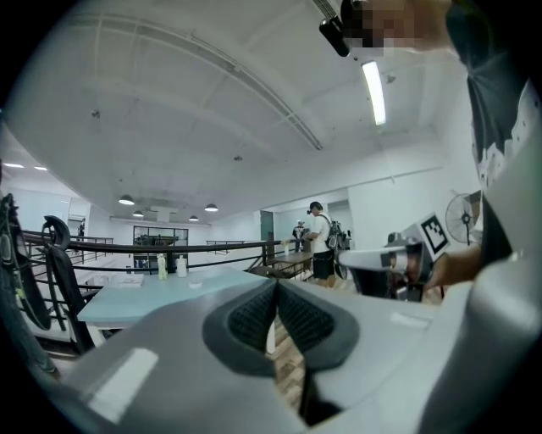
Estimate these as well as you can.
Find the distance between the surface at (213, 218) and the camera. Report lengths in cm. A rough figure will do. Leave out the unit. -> 650
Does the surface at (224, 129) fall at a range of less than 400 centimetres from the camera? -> Yes.
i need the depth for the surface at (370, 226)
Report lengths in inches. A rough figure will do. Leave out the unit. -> 101
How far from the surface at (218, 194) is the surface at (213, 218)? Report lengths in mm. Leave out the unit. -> 1293
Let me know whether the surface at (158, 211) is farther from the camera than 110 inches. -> Yes.
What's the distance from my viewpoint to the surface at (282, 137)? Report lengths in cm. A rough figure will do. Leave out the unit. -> 320
